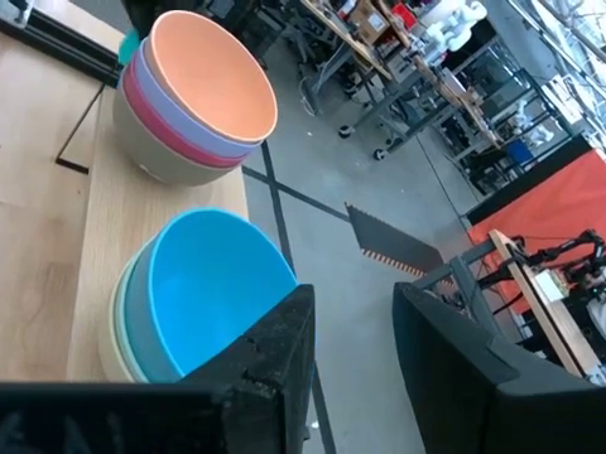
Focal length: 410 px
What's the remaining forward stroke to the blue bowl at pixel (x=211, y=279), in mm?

206 mm

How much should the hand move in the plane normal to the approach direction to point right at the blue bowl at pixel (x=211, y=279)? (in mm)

93 mm to the left, 100 mm down

